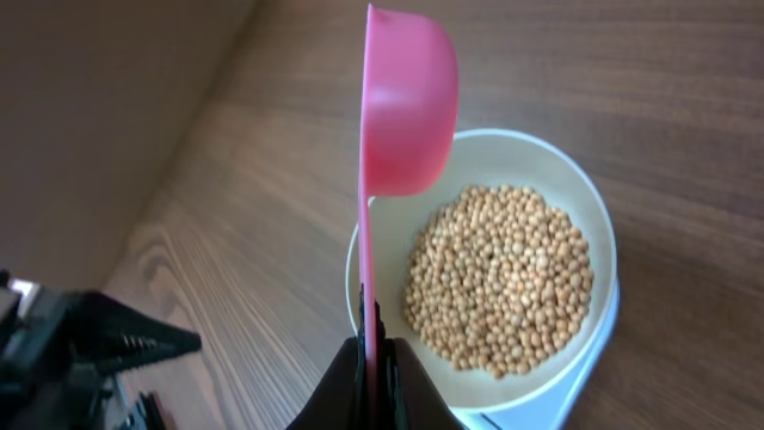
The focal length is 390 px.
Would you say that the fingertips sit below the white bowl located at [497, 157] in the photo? Yes.
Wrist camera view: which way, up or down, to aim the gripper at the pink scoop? Up.
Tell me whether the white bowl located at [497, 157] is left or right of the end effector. Right.
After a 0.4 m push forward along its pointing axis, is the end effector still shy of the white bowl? No.
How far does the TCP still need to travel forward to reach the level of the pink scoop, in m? Approximately 0.042 m.
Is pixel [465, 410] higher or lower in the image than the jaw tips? Lower.
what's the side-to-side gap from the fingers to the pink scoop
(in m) 0.009 m to the right.
